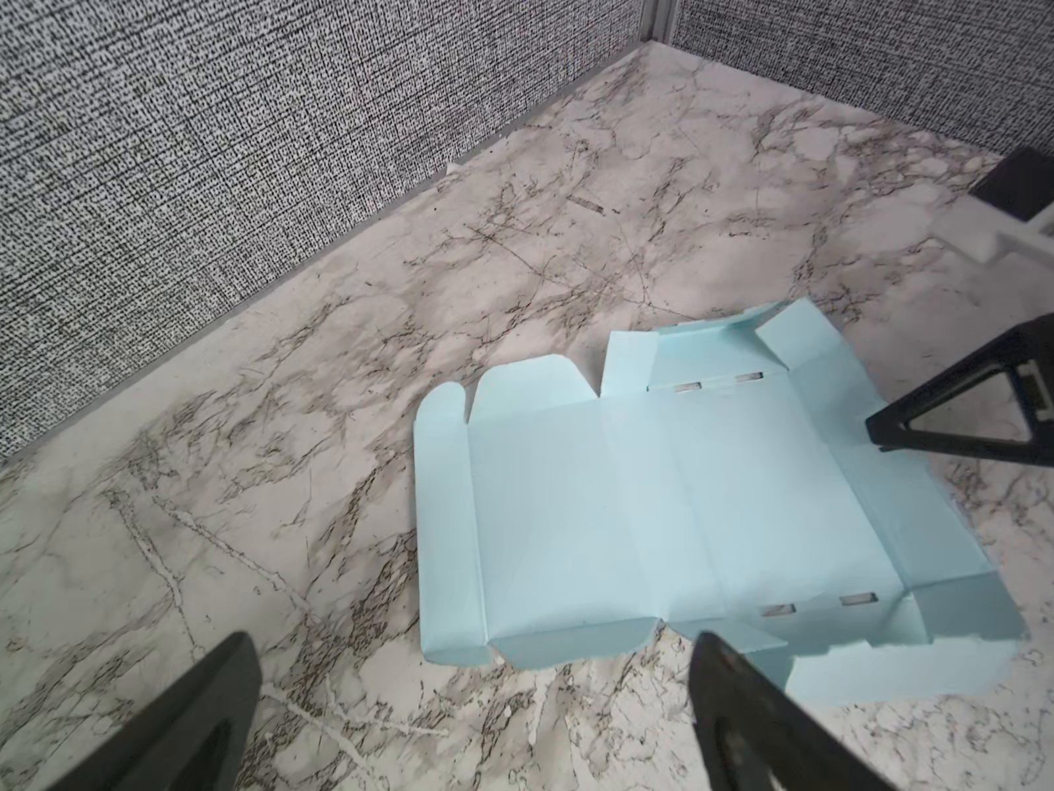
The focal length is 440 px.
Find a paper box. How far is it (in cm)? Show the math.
Location: (701, 498)
Opposite edges: (417, 527), (946, 493)
Apparent span = √((946 − 417)² + (527 − 493)²) = 530 px
Real span ≈ 32.3 cm
Distance from the camera = focal length × real span ÷ apparent span = 440 × 32.3 ÷ 530 = 26.8 cm
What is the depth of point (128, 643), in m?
0.288
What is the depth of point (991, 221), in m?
0.222
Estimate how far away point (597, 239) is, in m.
0.416
